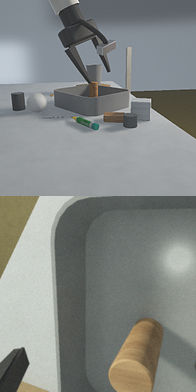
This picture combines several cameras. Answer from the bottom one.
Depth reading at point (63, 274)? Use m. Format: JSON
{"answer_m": 0.152}
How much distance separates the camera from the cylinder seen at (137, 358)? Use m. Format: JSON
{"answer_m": 0.111}
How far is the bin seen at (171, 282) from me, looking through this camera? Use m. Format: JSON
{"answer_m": 0.156}
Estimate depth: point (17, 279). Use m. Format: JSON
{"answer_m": 0.231}
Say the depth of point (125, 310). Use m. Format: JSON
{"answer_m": 0.180}
